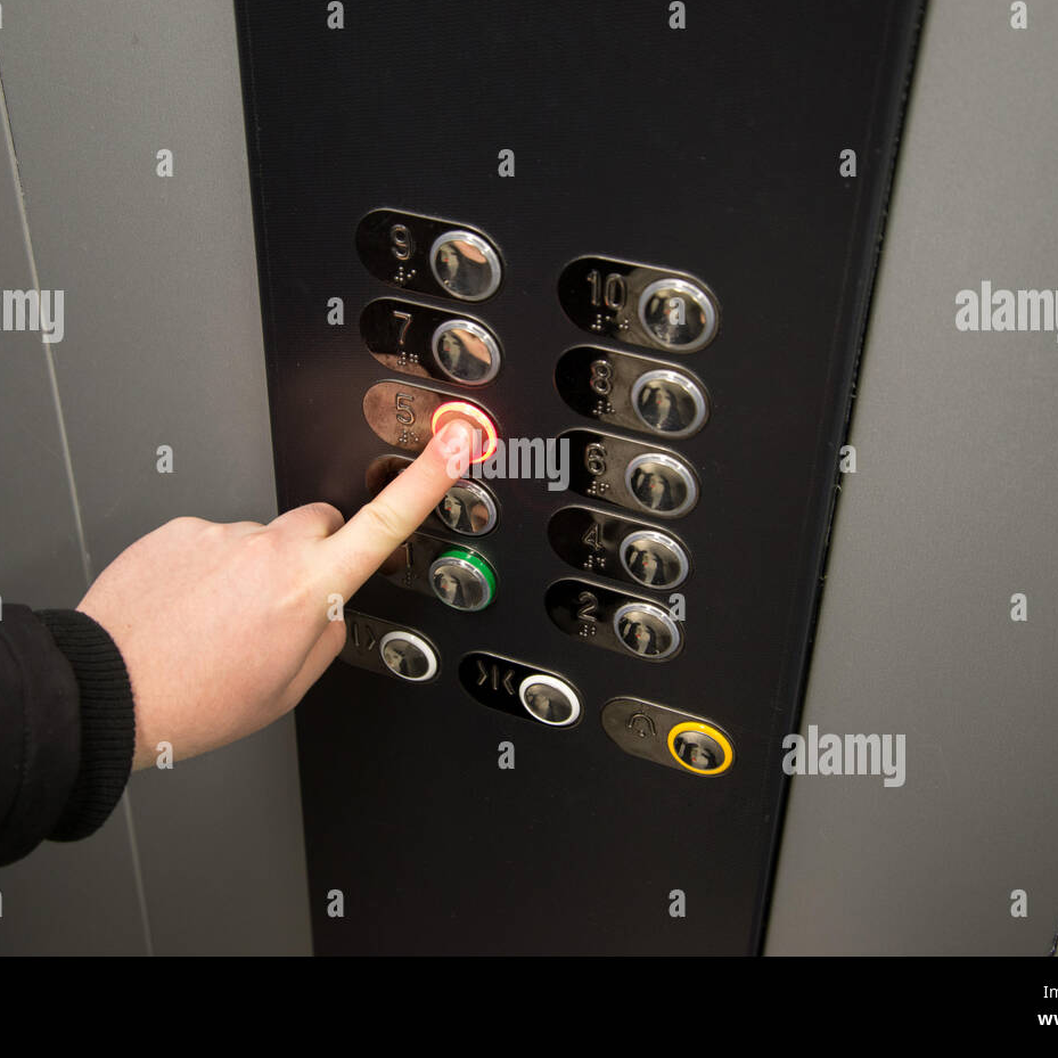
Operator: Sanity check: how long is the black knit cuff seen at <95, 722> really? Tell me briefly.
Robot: around 8.2 centimetres
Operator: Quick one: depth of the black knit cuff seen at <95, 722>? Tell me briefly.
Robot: I'd estimate 67.8 centimetres.
